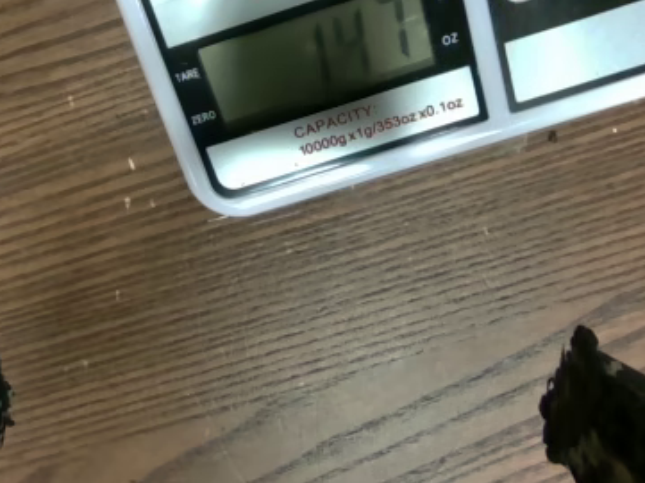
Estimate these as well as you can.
Tell the distance of the fingers tips to the scale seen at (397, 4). Measure in cm.
About 8.3 centimetres

